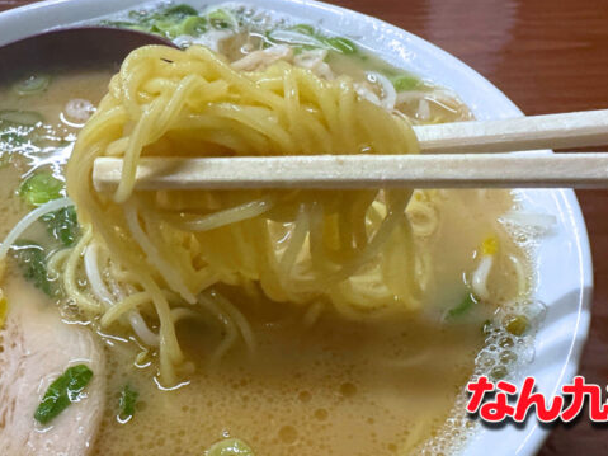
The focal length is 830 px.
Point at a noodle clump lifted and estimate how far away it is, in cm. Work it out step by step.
Pixel: (232, 226)
Endpoints: (70, 196), (405, 206)
Size in pixels = sqrt((405 - 70)**2 + (206 - 196)**2) = 335 px
Real size ~ 6.5 cm
Depth = focal length * real size / size in pixels = 830 * 6.5 / 335 = 16.1 cm
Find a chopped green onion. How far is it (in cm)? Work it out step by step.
Pixel: (62, 393)
Endpoints: (37, 421), (86, 367)
Size in pixels = sqrt((86 - 37)**2 + (421 - 367)**2) = 73 px
Real size ~ 1.5 cm
Depth = focal length * real size / size in pixels = 830 * 1.5 / 73 = 17.1 cm
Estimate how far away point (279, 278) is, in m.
0.172
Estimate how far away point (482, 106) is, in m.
0.213
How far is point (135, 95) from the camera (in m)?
0.155
